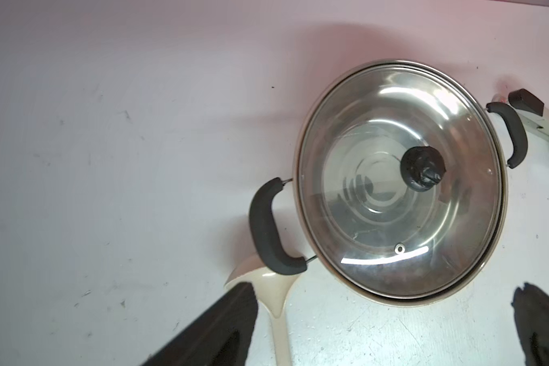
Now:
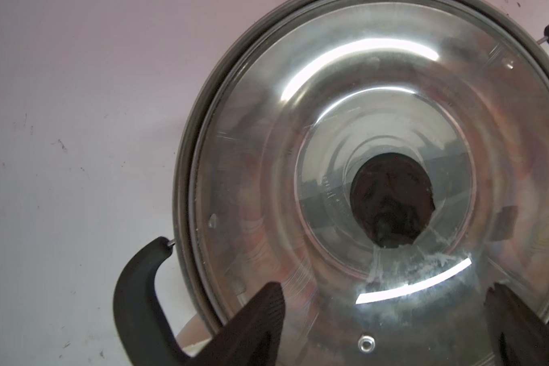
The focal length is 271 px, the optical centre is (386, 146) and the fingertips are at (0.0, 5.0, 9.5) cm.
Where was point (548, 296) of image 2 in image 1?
[482, 242]
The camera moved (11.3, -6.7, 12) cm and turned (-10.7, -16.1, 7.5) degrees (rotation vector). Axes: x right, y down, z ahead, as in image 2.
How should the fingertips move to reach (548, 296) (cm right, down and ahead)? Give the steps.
Match in image 1: (482, 242)
Lens distortion: small
Corrected for the turn = (482, 242) rotated by (10.7, 16.1, -7.5) degrees = (583, 179)
Shift in y = 179 - 296 = -117 px
Pixels from centre = 179 - 146 = 33 px
Depth = (focal length * move down - pixels from centre * move ahead) / shift = (271 * (-6.7) - 33 * 12) / (-117) = (-1815.7 - 396) / (-117) = -2211.7 / (-117) = 18.9 cm
Right of the camera ~ 11.3 cm
Down from the camera ~ 9.8 cm
From the fingertips = (right, down, depth) - fingertips = (11.3, 9.8, 18.9) - (0.0, 5.0, 9.5) = (11.3, 4.8, 9.4) cm
Between the fingers? no
